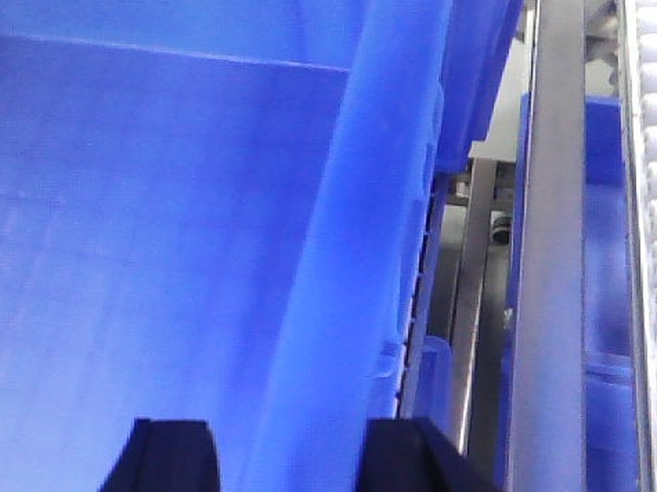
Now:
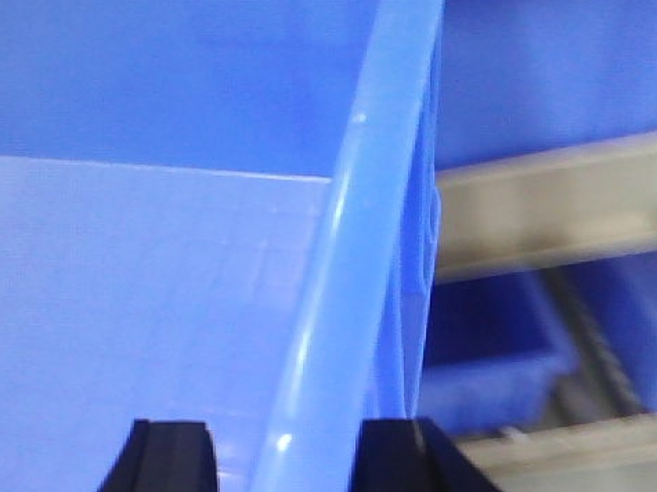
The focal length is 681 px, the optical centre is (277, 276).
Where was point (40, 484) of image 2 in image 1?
[25, 364]
